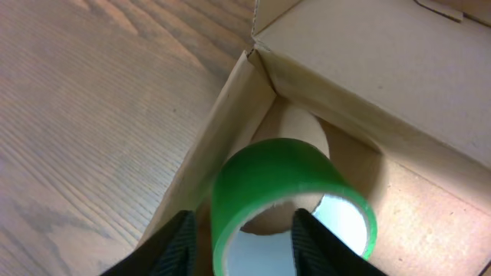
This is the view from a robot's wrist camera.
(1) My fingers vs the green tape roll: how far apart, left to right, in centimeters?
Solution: 1.7 cm to the right, roughly.
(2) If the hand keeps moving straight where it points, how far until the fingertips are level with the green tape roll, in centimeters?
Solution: I'd say 3.2 cm.
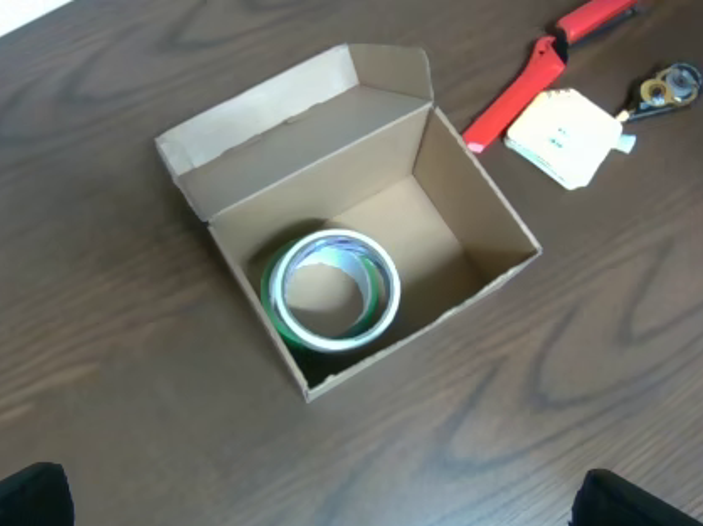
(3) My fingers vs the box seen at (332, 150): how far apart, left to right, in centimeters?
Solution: 1.1 cm to the right, roughly.
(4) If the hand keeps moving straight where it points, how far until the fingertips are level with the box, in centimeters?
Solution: I'd say 34.0 cm.
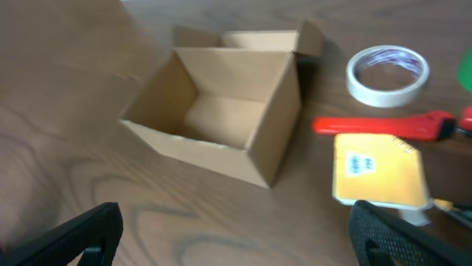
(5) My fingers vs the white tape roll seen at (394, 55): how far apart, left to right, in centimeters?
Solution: 22.1 cm to the right, roughly.
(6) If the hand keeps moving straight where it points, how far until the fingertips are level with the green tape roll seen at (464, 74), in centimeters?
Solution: I'd say 21.5 cm.
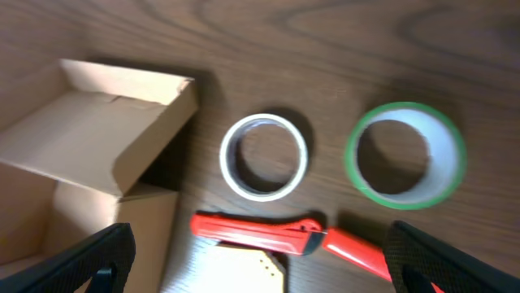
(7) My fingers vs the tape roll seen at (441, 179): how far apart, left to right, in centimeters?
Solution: 16.2 cm to the right, roughly.
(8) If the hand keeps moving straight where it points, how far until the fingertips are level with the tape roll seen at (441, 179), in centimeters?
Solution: I'd say 12.7 cm.
